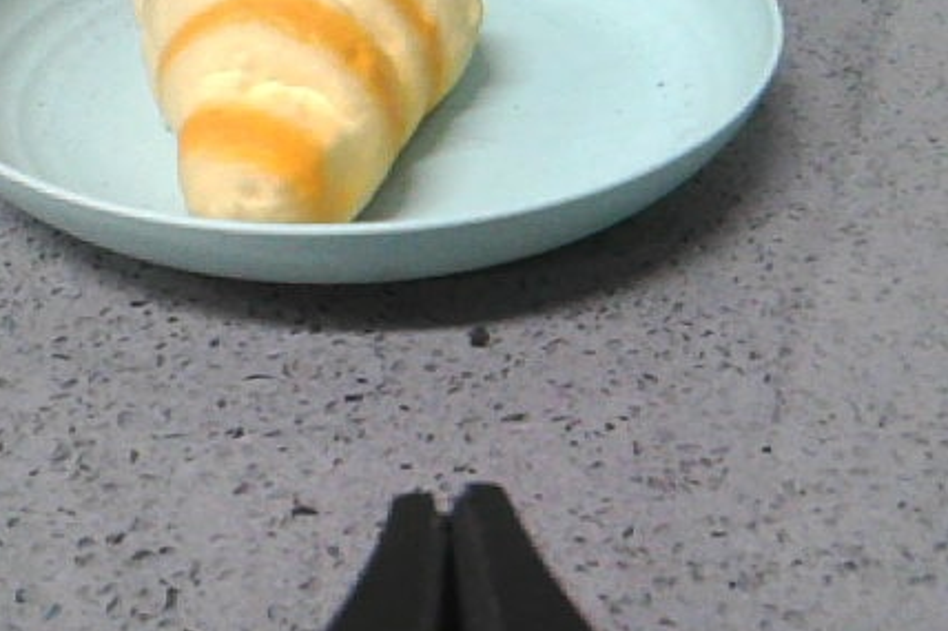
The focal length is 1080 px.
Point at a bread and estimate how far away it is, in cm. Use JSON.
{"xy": [308, 12], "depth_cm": 21.8}
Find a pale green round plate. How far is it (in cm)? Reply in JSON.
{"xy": [634, 32], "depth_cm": 29.5}
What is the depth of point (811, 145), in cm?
25.9
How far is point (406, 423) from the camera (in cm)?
18.5
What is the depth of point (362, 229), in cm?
18.2
